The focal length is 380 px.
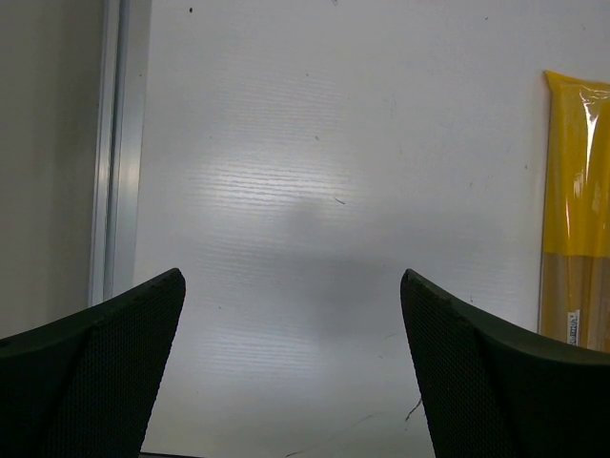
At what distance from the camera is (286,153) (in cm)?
32.1

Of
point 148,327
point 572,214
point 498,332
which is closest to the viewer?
point 498,332

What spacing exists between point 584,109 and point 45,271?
1.557 feet

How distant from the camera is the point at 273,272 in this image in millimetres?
327

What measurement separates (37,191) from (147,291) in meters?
0.281

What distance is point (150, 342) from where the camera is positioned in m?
0.116

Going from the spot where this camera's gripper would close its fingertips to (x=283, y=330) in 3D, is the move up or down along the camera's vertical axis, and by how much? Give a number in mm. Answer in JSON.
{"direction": "down", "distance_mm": 70}

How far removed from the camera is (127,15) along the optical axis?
1.030 ft

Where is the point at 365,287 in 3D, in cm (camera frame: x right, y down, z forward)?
(5.3, 4.8, 32.9)

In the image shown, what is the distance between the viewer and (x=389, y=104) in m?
0.319

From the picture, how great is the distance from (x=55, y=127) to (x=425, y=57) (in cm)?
32.2

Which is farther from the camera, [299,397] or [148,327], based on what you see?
[299,397]

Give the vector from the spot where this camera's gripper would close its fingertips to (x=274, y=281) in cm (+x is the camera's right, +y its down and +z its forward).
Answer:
(-2.0, 2.6, 17.9)

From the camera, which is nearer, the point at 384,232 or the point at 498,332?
the point at 498,332

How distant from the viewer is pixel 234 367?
33.3 cm

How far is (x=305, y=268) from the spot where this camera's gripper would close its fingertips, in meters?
0.179

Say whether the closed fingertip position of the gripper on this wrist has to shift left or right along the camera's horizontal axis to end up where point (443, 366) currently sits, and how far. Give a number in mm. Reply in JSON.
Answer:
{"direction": "right", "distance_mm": 43}

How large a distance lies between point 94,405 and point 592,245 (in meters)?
0.357

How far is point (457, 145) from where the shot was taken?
12.67 inches

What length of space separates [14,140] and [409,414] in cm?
42.2

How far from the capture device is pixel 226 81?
316 millimetres

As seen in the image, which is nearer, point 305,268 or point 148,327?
point 148,327

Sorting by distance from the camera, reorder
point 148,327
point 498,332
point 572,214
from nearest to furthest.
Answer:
1. point 498,332
2. point 148,327
3. point 572,214

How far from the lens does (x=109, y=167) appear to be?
0.323 m

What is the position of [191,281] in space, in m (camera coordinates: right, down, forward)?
(-0.100, 0.042, 0.327)

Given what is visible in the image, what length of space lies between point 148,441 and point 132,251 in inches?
6.82

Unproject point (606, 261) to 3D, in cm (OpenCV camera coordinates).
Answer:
(24.3, 2.4, 29.8)
